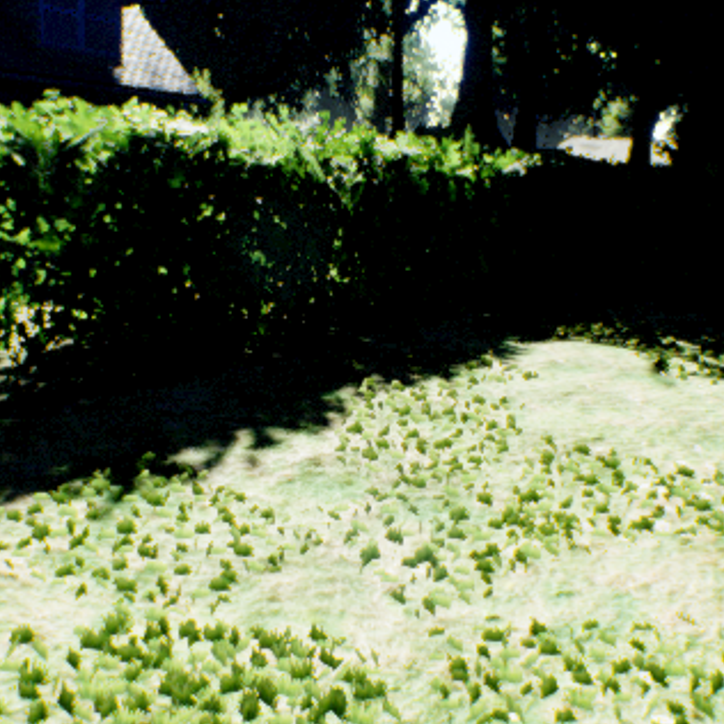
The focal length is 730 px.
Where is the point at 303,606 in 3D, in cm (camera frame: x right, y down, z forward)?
(-30, 124, 366)

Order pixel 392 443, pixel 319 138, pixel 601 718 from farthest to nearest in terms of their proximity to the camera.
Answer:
pixel 319 138, pixel 392 443, pixel 601 718

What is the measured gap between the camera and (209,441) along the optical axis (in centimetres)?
536

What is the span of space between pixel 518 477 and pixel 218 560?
2.27 metres

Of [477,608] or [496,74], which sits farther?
[496,74]

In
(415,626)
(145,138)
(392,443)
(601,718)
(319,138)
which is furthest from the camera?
(319,138)

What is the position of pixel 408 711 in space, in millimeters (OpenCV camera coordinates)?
(191, 1448, 3003)

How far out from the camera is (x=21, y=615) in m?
3.13

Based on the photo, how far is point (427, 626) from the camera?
361cm

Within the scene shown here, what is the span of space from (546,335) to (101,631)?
7.69 meters

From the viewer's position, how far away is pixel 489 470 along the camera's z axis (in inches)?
208

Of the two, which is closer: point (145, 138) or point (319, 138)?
point (145, 138)

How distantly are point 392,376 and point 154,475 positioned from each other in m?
3.10

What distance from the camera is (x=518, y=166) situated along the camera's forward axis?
1157 cm

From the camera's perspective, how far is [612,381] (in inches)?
300

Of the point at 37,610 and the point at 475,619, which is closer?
the point at 37,610

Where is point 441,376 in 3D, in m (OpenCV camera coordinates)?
(0.78, 0.16, 7.33)

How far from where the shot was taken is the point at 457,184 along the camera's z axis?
1031 centimetres

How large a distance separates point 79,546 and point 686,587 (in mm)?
3195

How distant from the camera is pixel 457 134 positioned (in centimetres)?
3357

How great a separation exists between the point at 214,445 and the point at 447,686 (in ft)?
8.95

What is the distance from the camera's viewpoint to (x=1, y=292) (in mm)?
5536

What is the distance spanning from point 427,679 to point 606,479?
2.45 m
